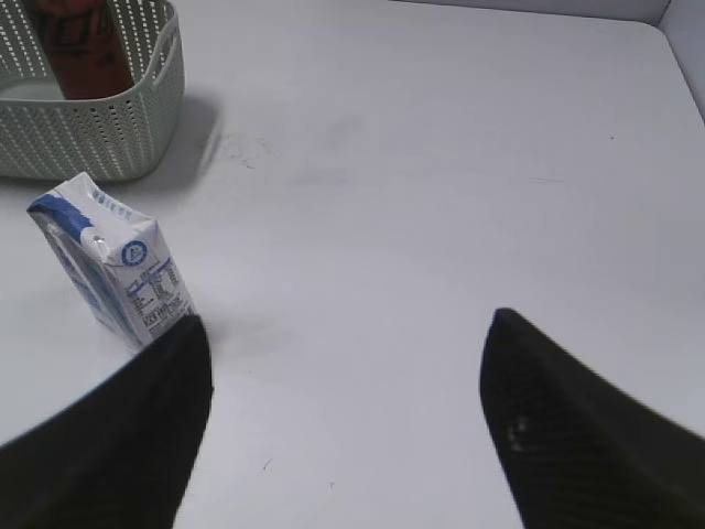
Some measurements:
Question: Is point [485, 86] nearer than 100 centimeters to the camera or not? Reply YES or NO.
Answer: YES

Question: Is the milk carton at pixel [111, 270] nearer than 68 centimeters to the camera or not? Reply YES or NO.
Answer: YES

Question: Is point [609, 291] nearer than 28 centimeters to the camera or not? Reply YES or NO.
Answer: NO

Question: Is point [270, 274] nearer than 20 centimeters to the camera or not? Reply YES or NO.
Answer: NO

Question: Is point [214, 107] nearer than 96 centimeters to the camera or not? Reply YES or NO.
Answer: YES

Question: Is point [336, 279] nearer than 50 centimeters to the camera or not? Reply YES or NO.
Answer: YES

